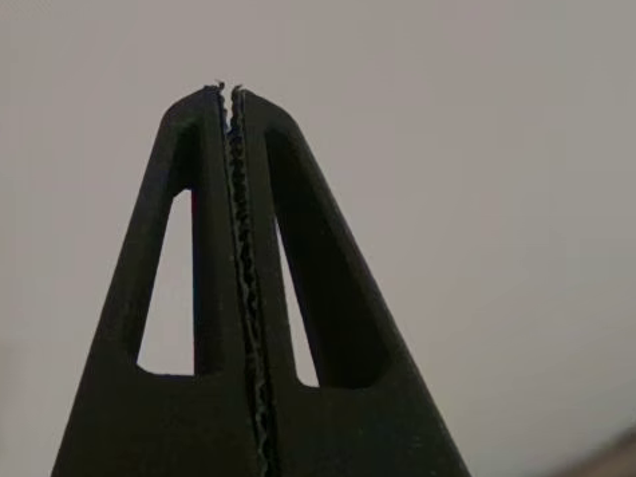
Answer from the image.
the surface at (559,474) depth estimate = 0.97 m
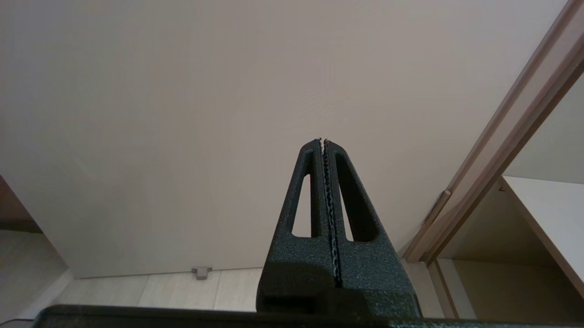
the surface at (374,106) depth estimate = 0.52 m
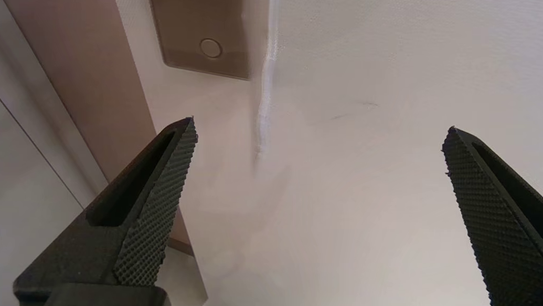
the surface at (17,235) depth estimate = 0.58 m
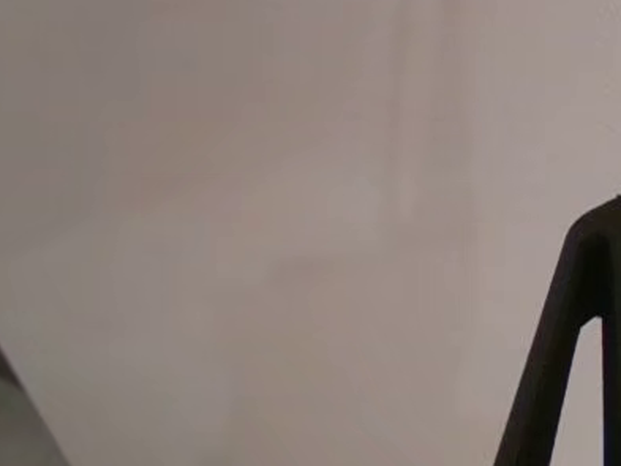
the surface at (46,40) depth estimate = 0.31 m
